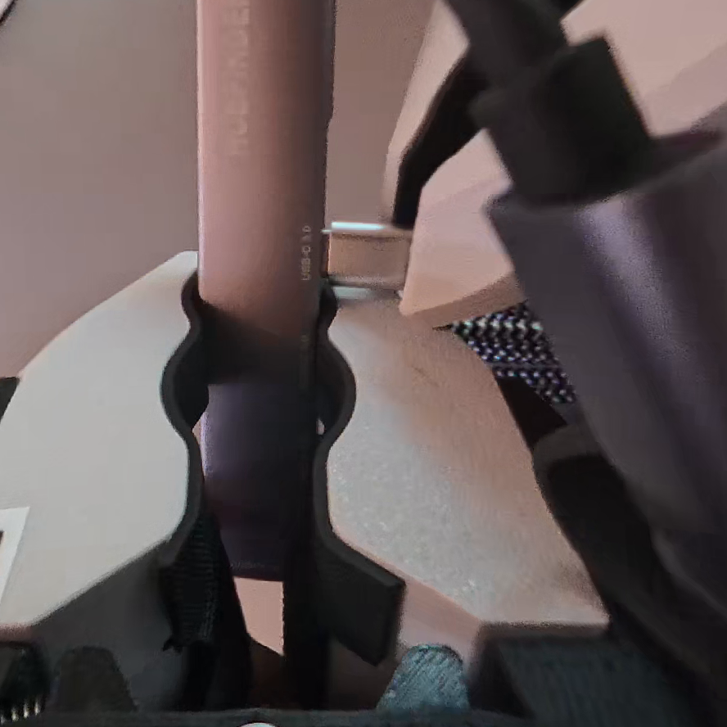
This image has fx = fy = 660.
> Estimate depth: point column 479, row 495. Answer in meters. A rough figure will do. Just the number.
0.08
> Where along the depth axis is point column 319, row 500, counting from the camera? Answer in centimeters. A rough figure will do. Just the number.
8
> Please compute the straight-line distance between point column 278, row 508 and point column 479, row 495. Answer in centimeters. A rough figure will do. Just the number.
5
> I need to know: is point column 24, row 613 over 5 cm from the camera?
Yes
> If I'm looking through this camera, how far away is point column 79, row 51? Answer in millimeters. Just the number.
323
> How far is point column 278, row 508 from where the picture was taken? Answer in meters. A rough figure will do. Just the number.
0.12
